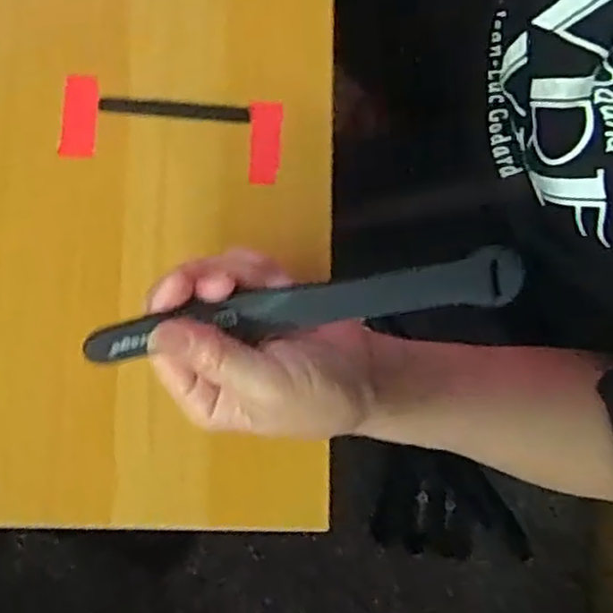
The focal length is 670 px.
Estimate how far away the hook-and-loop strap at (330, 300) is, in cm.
30.4
